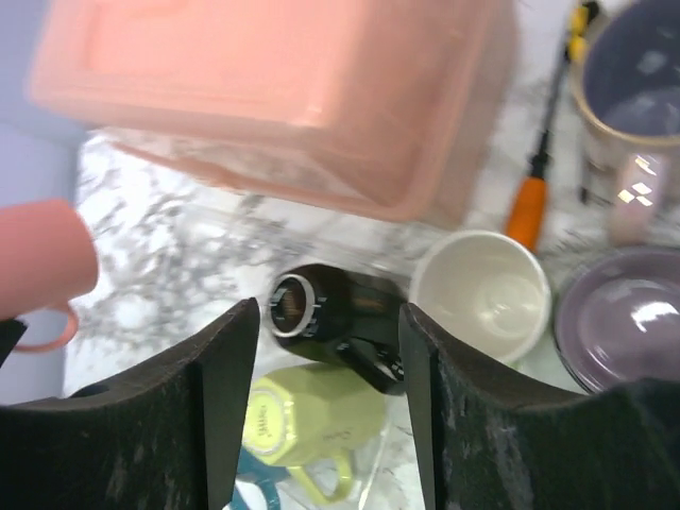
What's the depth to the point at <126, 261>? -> about 651 millimeters
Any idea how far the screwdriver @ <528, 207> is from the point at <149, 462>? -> about 307 millimeters
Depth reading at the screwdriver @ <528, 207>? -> about 312 millimeters
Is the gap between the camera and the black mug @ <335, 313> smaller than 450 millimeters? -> yes
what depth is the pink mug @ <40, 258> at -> about 288 millimeters
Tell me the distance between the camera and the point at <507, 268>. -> about 286 millimeters
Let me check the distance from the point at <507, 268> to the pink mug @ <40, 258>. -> about 325 millimeters
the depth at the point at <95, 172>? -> about 759 millimeters
